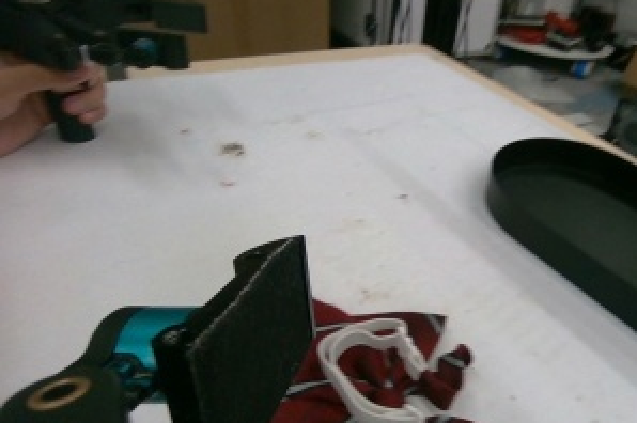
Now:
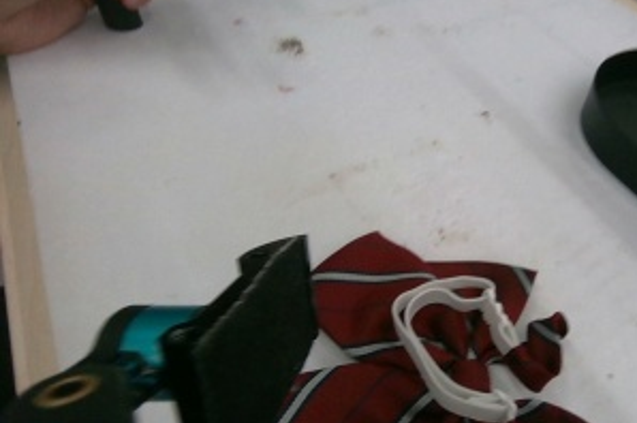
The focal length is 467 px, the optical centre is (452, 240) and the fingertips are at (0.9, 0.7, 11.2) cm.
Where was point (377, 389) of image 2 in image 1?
[306, 420]
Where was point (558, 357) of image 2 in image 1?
[461, 377]
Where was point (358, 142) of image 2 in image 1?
[291, 223]
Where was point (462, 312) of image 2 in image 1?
[381, 351]
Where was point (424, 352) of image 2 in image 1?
[346, 382]
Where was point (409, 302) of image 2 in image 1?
[333, 343]
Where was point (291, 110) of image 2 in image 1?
[232, 200]
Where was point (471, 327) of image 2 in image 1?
[389, 364]
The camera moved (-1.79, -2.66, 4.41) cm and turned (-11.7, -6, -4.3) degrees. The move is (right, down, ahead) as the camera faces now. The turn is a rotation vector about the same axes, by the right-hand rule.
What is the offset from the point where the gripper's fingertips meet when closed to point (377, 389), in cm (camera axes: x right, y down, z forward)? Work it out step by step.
Same point in image 1: (306, 420)
Lens distortion: small
Corrected for the turn = (306, 420) rotated by (11.7, 6, 4.3) degrees = (356, 305)
Disparity in y = 305 − 389 = -84 px
Pixels from centre = 305 − 240 = 65 px
Depth = (focal length × move down − pixels from centre × move ahead) / disparity = (467 × (-2.66) − 65 × 4.41) / (-84) = (-1242.22 − 286.65) / (-84) = -1528.87 / (-84) = 18.2 cm
Right of the camera = (x − centre x) × depth / focal length = (377 − 452) × 18.2 / 467 = -2.9 cm
Down from the camera = (y − centre y) × depth / focal length = (389 − 240) × 18.2 / 467 = 5.8 cm
From the fingertips = (right, down, depth) − fingertips = (-2.9, 5.8, 18.2) − (0.9, 0.7, 11.2) = (-3.8, 5.1, 7.0) cm
Is that point where the fingertips would close? no
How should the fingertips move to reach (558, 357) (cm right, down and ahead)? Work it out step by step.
Same point in image 1: (461, 377)
Lens distortion: small
Corrected for the turn = (461, 377) rotated by (11.7, 6, 4.3) degrees = (503, 281)
Disparity in y = 281 − 357 = -76 px
Pixels from centre = 281 − 240 = 41 px
Depth = (focal length × move down − pixels from centre × move ahead) / disparity = (467 × (-2.66) − 41 × 4.41) / (-76) = (-1242.22 − 180.81) / (-76) = -1423.03 / (-76) = 18.7 cm
Right of the camera = (x − centre x) × depth / focal length = (558 − 452) × 18.7 / 467 = 4.2 cm
Down from the camera = (y − centre y) × depth / focal length = (357 − 240) × 18.7 / 467 = 4.7 cm
From the fingertips = (right, down, depth) − fingertips = (4.2, 4.7, 18.7) − (0.9, 0.7, 11.2) = (3.3, 4.0, 7.5) cm
Is that point where the fingertips would close? no
